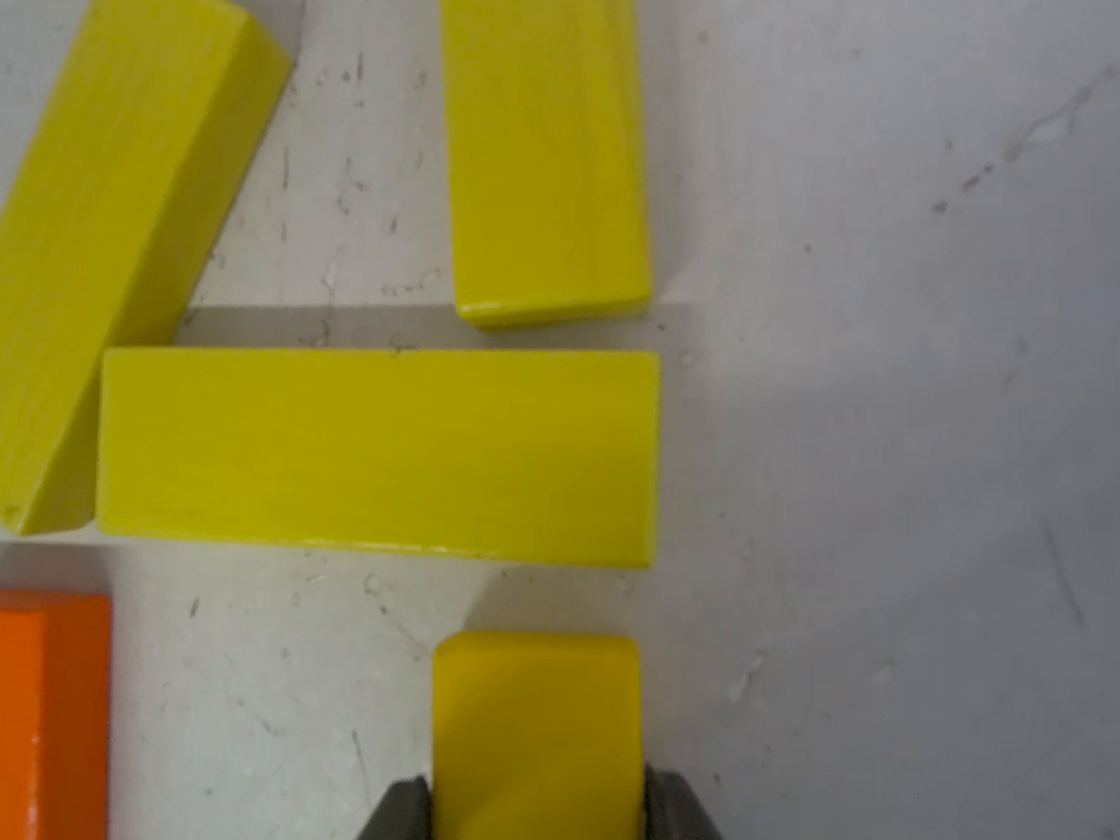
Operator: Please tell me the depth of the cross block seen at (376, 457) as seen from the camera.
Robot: Around 3.8 inches
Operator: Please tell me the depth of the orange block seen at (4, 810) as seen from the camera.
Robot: Around 4.2 inches
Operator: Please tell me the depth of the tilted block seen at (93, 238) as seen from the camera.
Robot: Around 4.2 inches
